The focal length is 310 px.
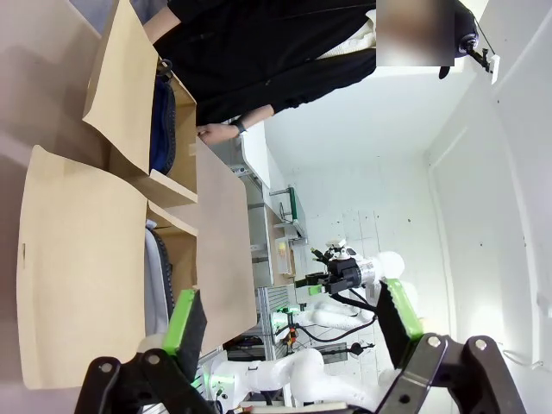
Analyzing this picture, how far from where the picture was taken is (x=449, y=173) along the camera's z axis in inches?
112.39

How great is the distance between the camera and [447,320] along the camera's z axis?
2817mm

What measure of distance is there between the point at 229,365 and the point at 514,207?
209.5 centimetres

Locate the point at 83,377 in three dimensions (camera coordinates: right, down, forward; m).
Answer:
(-0.195, 0.168, 0.242)

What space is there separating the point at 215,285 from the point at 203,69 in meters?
0.605

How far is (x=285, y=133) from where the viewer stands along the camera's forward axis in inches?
119.18

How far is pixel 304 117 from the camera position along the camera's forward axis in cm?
281.7

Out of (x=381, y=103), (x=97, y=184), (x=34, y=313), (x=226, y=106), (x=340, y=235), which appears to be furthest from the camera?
(x=340, y=235)

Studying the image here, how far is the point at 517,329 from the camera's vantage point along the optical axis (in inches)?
64.22

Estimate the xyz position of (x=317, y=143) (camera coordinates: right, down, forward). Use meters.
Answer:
(0.438, -0.708, 3.191)

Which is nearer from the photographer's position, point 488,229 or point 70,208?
point 70,208

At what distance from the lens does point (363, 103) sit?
2.616m

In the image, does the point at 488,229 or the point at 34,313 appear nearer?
the point at 34,313

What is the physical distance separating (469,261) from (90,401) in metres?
3.061

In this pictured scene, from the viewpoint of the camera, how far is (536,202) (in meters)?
1.507

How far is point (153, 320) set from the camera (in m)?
0.415

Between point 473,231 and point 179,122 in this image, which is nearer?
point 179,122

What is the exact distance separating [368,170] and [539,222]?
2.167 meters

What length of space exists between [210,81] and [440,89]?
7.788ft

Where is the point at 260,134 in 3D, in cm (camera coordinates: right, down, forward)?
(-9.8, -48.0, 189.7)

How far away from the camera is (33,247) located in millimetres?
229

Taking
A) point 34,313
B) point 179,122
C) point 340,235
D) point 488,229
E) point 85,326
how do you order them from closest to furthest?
1. point 34,313
2. point 85,326
3. point 179,122
4. point 488,229
5. point 340,235

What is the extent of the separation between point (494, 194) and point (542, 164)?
64.7 cm
